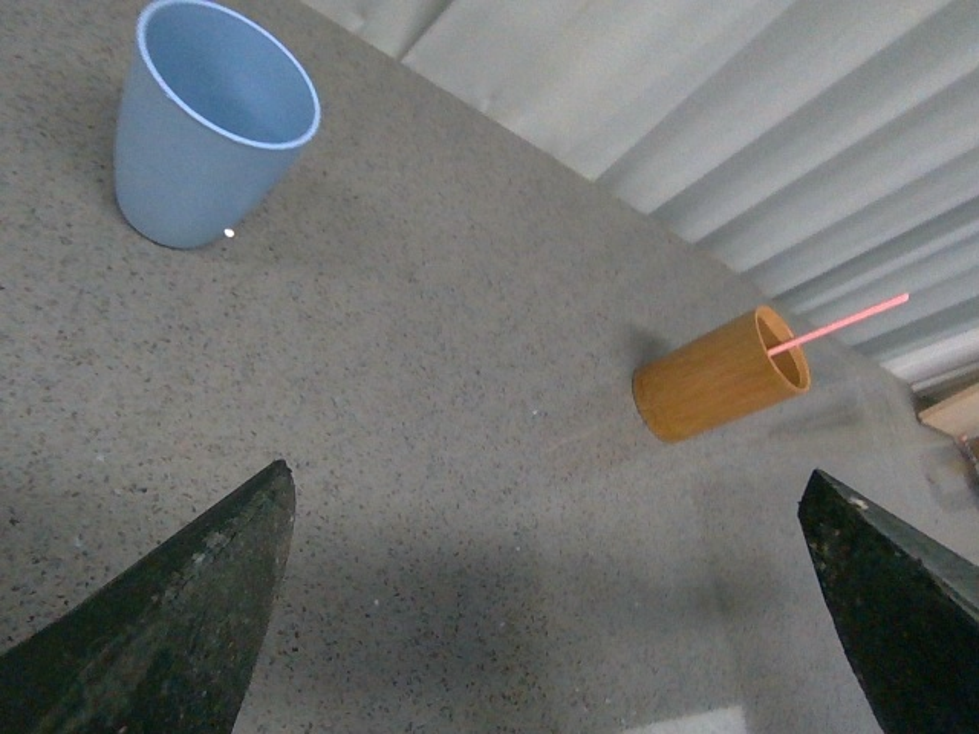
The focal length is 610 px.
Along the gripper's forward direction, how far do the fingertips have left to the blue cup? 19.1 cm
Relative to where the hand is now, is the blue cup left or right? left
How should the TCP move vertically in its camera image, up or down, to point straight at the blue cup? up
